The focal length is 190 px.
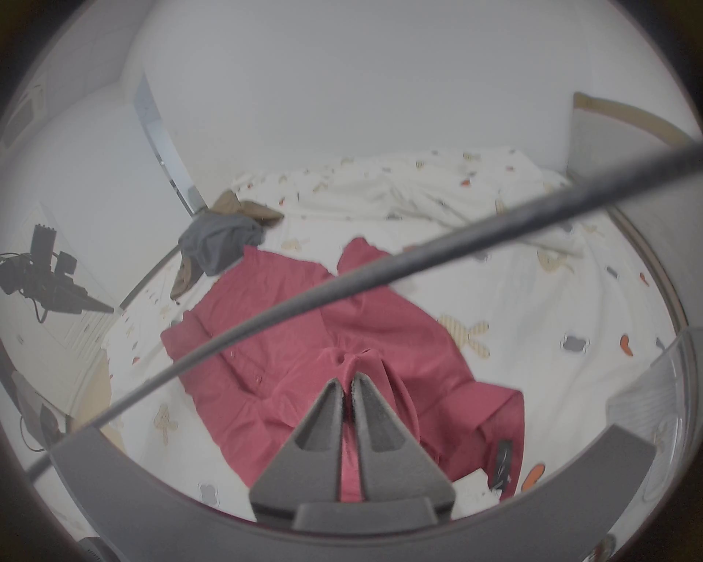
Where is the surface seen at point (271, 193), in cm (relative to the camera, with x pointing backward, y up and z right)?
(-86.4, 44.4, -40.0)

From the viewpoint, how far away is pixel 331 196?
0.588m

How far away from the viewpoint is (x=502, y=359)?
19.1 cm

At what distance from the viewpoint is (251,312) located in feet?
1.147

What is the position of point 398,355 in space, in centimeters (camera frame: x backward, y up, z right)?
(-20.9, -8.6, 5.6)

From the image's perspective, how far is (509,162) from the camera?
47.8cm

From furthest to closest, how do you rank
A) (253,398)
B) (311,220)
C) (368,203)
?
(311,220) > (368,203) > (253,398)

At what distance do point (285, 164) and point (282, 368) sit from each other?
1227mm

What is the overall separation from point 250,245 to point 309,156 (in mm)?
733

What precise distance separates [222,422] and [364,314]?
25.6 cm

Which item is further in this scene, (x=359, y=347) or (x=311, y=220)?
(x=311, y=220)

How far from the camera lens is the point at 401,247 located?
15.67 inches

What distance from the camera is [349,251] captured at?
0.299 metres

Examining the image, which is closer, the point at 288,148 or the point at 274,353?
the point at 274,353

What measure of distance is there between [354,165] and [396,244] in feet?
1.988

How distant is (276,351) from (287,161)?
46.60 inches

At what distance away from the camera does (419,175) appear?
55.0 centimetres

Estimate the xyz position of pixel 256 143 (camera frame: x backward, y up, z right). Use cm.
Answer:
(-100.1, 90.8, -62.0)

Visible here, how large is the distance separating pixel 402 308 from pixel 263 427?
23.3cm

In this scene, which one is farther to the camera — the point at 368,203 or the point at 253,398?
the point at 368,203

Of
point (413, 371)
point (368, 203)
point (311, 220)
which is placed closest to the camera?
point (413, 371)

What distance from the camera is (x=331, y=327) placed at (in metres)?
0.279

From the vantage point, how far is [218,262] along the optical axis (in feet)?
1.654
